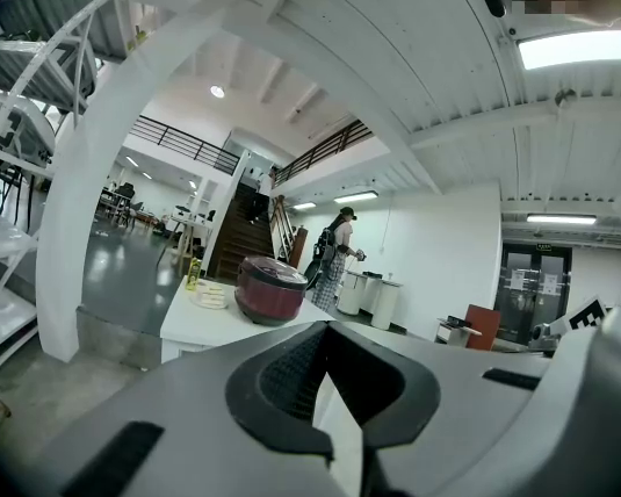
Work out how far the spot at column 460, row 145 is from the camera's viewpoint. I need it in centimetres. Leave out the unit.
153.5
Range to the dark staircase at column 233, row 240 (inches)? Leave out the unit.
145.5
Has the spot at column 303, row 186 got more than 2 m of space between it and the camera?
yes
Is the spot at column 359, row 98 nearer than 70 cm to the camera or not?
no
